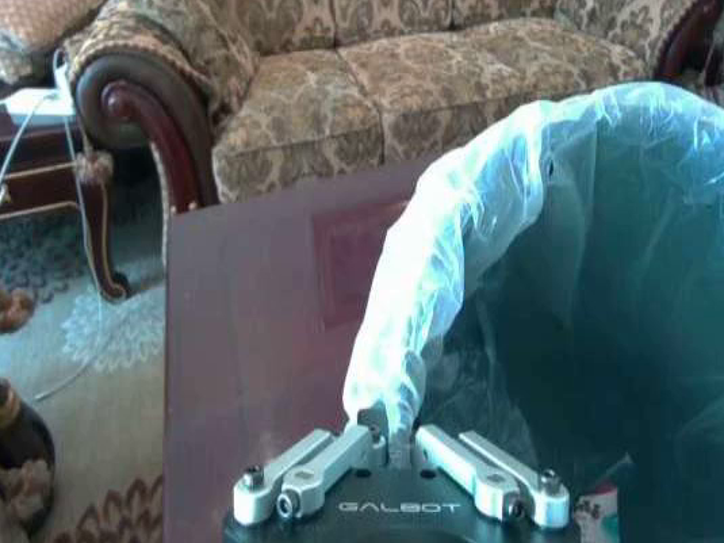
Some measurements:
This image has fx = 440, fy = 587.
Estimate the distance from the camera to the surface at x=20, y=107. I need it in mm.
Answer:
1243
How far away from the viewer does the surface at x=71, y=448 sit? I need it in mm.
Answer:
1164
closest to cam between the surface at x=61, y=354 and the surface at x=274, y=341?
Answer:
surface at x=274, y=341
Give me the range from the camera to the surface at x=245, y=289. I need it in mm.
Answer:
753
